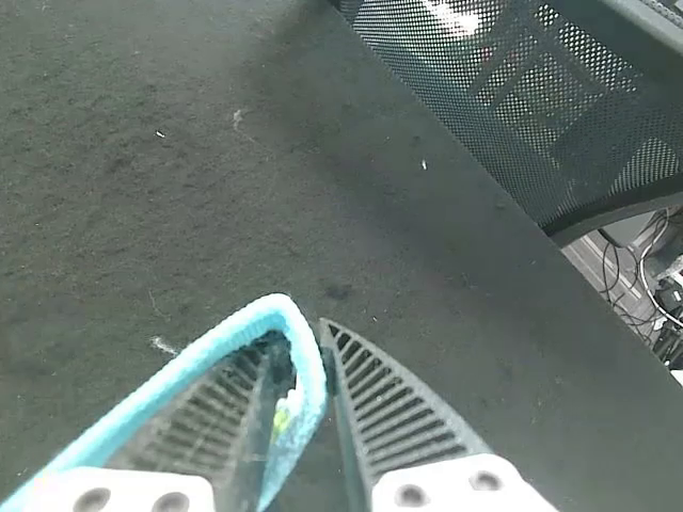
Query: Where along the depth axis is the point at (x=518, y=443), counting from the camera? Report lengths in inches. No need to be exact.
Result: 14 in
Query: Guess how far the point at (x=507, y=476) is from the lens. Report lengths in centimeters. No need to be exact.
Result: 8 cm
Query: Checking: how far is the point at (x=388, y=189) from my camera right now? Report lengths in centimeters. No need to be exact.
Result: 41 cm
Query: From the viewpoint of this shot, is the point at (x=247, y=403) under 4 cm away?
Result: no
